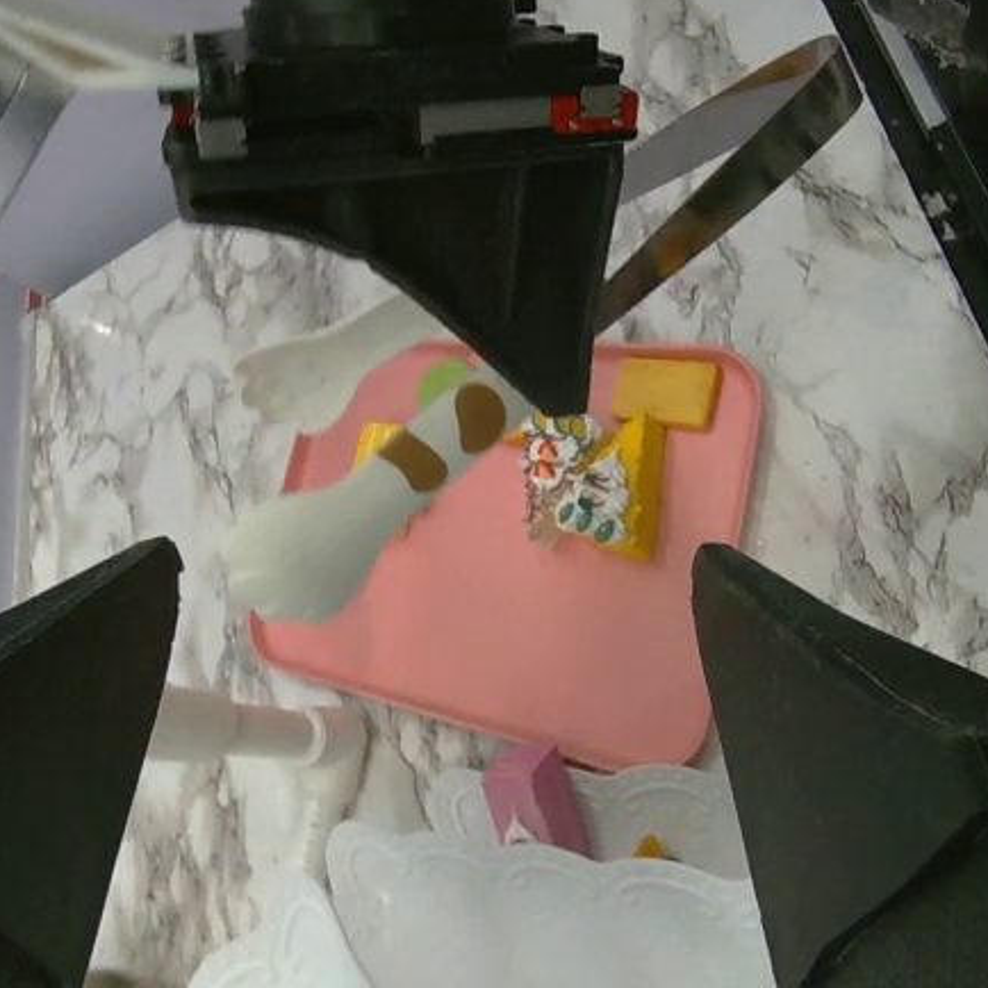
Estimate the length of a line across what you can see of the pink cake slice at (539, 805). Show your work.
True span ≈ 4.1 cm
Opposite edges: (495, 820), (575, 793)
Span in the image = √((575 − 495)² + (820 − 793)²) = 84 px
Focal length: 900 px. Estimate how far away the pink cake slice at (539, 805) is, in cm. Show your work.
Depth = focal length × true span / span in the image = 900 × 4.1 / 84 = 43.9 cm
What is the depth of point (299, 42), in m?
0.180
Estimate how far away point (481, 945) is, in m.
0.319
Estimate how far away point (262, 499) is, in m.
0.623
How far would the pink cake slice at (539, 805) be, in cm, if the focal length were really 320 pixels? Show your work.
Depth = focal length × true span / span in the image = 320 × 4.1 / 84 = 15.6 cm
